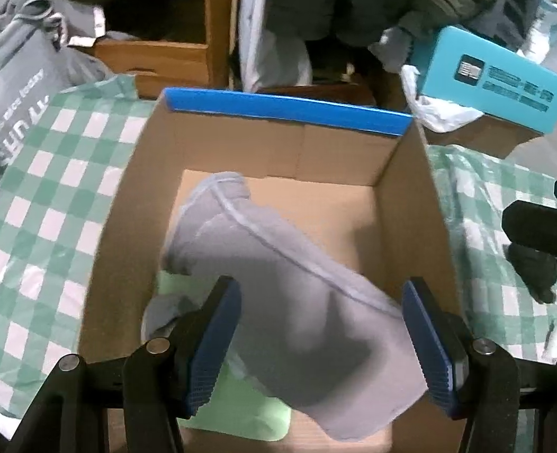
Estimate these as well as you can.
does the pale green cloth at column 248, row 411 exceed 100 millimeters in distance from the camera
Yes
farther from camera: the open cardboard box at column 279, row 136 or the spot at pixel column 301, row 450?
The open cardboard box at column 279, row 136
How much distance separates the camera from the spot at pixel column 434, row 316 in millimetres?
Around 88 millimeters
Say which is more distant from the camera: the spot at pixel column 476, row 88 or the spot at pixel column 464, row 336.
The spot at pixel column 476, row 88
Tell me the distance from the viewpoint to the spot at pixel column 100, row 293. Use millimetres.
Around 182 millimeters
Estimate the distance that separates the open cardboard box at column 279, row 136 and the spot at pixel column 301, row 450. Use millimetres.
Around 277 millimeters
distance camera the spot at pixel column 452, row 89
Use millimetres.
Around 472 millimeters
